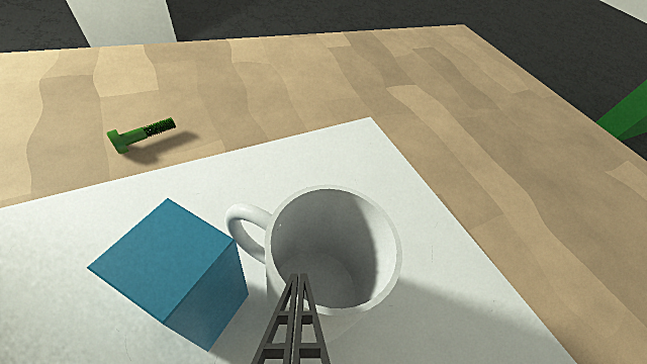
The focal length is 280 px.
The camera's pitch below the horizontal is 52 deg.
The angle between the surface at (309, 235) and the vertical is 0 deg.
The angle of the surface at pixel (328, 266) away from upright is 90 deg.
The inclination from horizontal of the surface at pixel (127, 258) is 0 deg.
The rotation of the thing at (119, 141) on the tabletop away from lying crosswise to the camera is 41 deg.
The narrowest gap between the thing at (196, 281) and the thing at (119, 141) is 13.9 centimetres.
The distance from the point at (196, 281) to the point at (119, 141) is 20.5 centimetres.
